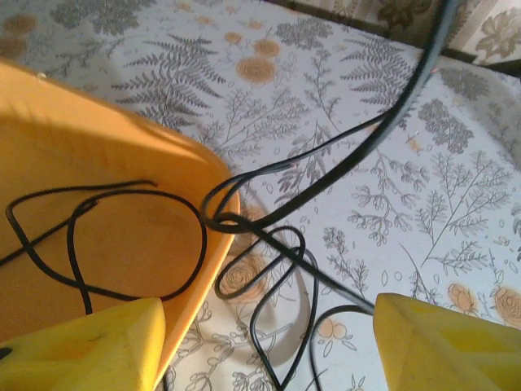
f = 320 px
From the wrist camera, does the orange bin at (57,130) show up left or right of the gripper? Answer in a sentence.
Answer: With respect to the fingers, the orange bin at (57,130) is located on the left.
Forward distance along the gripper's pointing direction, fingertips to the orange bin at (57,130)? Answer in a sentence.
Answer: Along the gripper's pointing direction, the orange bin at (57,130) lies ahead of the fingertips by 6.2 in.
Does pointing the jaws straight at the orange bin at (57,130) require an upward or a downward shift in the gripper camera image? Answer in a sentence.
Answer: In my own camera frame, to point at the orange bin at (57,130) I have to go up.
